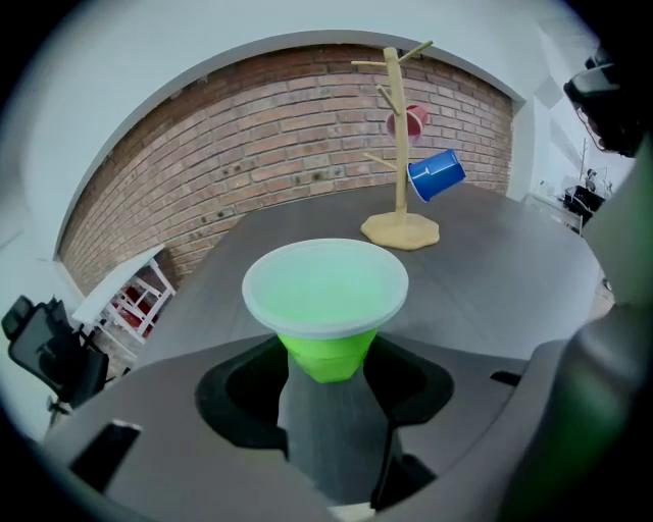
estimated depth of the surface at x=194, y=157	51.9cm
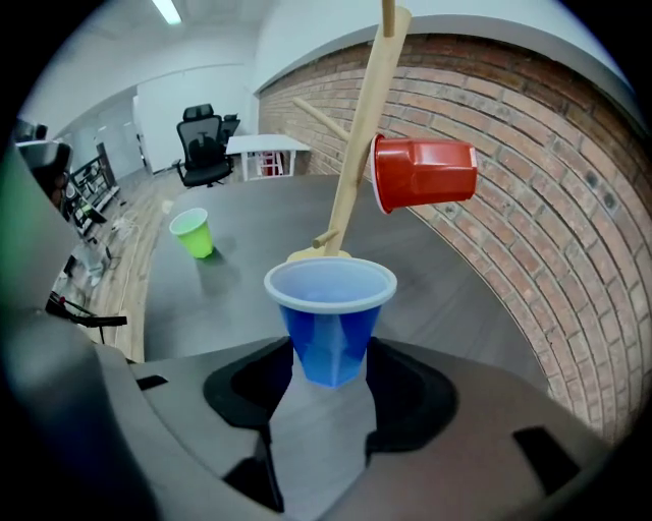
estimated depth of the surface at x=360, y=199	53.2cm
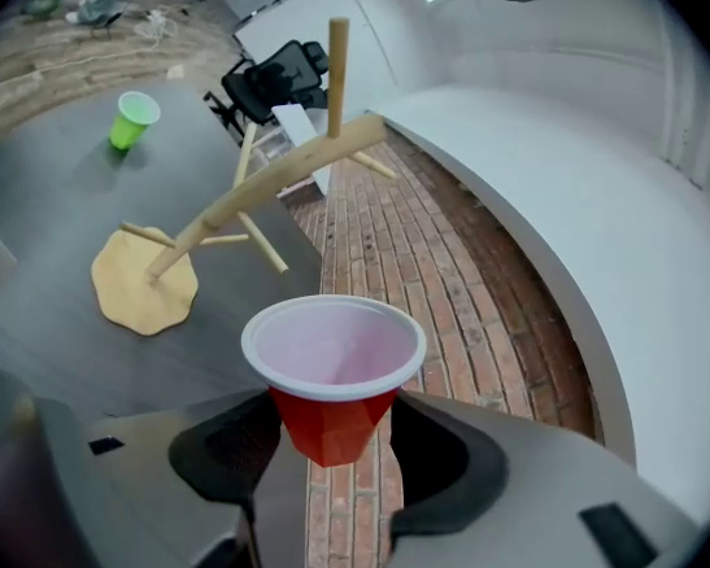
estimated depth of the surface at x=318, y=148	11.4cm
